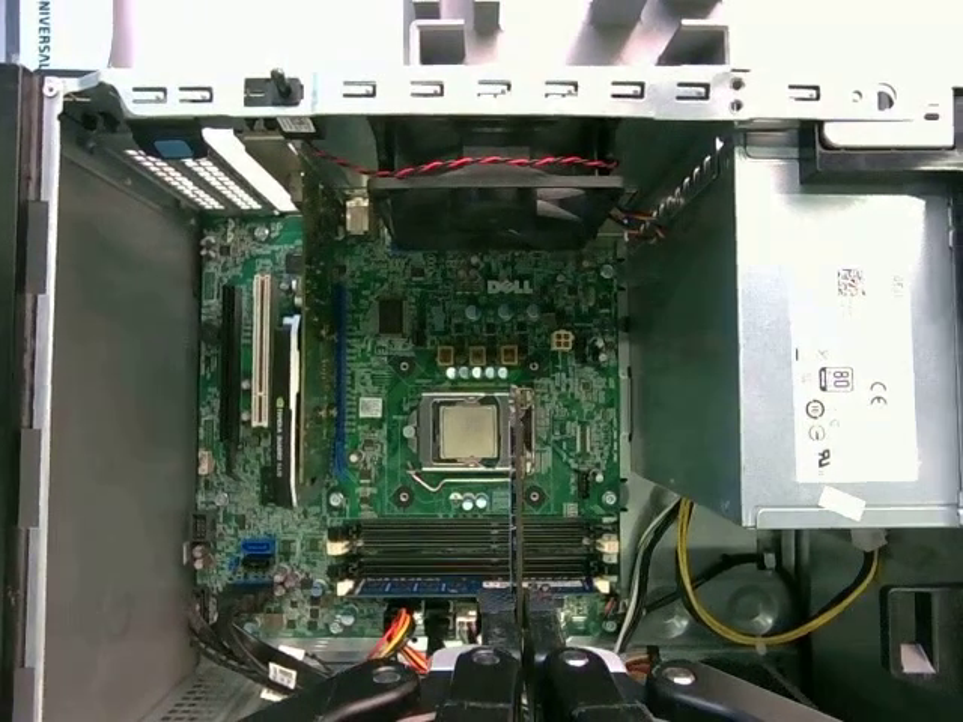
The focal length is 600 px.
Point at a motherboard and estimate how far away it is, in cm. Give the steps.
Pixel: (402, 402)
Endpoints: (200, 412), (619, 412)
Size in pixels = 619 - 200 = 419 px
Physical size ≈ 24.1 cm
Depth = focal length × physical size / size in pixels = 600 × 24.1 / 419 = 34.5 cm
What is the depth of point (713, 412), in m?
0.229
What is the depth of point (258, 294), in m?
0.333
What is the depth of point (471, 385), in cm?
34.5
